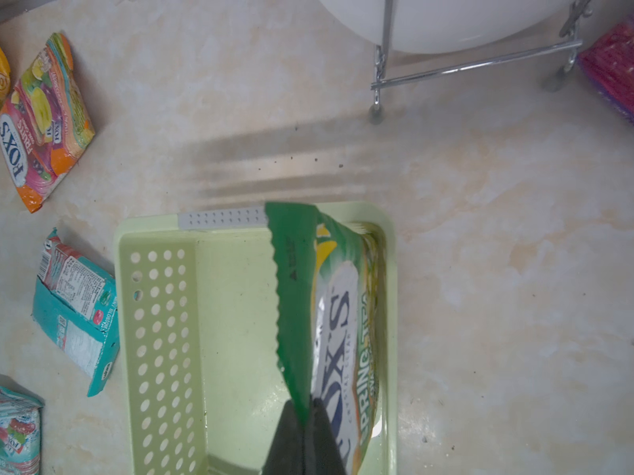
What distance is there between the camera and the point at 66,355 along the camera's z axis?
1.171 feet

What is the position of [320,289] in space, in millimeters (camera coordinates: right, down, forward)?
(1, 17, 88)

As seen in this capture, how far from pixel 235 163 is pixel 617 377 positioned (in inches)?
13.32

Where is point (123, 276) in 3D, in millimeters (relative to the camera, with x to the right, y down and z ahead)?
(-162, 31, 213)

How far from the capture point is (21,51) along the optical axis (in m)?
0.361

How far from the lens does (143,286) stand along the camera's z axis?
22.8 cm

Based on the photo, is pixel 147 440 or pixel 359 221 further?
pixel 147 440

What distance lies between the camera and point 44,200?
14.20 inches

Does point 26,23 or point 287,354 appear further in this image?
point 26,23

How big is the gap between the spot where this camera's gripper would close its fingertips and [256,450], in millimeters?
239

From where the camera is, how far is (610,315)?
7.43 inches

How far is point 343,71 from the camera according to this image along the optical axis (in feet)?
0.775

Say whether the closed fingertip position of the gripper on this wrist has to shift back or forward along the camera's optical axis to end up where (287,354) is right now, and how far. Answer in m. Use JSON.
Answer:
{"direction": "back", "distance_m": 0.019}

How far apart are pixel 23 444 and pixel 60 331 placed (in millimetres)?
203

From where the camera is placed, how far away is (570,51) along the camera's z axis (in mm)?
189

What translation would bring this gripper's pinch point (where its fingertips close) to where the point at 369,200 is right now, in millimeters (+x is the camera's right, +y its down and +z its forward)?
(49, -84, 140)

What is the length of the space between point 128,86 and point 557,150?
0.414 meters

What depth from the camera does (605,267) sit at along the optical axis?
189mm

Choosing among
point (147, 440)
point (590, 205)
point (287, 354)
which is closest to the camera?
point (287, 354)

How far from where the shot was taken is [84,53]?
0.327m

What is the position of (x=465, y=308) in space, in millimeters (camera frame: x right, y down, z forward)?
(116, 53, 213)

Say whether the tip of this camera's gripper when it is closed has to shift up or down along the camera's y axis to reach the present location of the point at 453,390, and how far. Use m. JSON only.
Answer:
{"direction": "down", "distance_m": 0.061}

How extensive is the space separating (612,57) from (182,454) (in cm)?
45.7

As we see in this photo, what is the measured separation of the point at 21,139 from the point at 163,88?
0.730 ft

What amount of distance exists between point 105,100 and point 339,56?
288 mm

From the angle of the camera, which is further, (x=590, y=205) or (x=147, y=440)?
(x=147, y=440)

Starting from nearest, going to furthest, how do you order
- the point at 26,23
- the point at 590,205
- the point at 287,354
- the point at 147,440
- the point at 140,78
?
the point at 287,354, the point at 590,205, the point at 147,440, the point at 140,78, the point at 26,23
